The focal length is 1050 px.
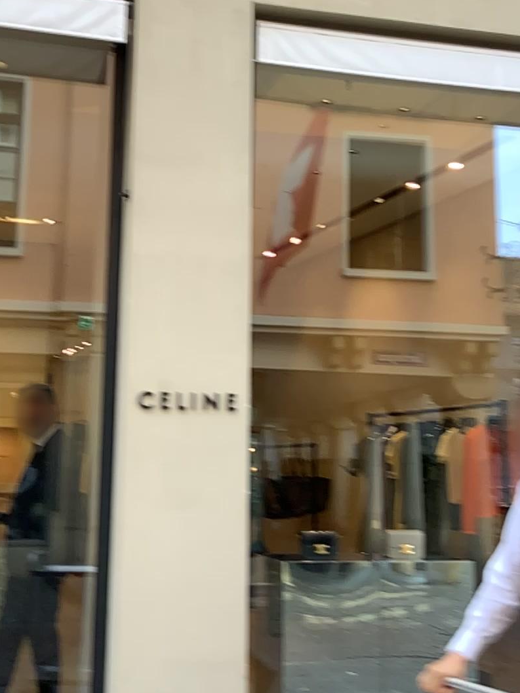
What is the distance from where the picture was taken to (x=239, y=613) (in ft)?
14.6

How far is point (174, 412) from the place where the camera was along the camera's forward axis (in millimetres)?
4448

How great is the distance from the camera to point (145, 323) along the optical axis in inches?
176

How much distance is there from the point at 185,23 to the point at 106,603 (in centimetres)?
255

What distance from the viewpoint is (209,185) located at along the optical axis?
4.60m

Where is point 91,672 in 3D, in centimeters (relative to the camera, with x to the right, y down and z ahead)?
(-68, 132, 431)

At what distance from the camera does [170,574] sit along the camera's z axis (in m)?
4.38

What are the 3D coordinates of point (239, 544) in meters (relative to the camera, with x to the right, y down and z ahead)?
(-0.09, 0.84, 4.49)

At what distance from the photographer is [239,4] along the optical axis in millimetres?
4781

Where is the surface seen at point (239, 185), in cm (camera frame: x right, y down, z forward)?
(-9, -72, 465)

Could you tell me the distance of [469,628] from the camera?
304cm

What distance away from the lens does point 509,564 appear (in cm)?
298

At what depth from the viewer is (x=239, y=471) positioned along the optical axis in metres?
4.53
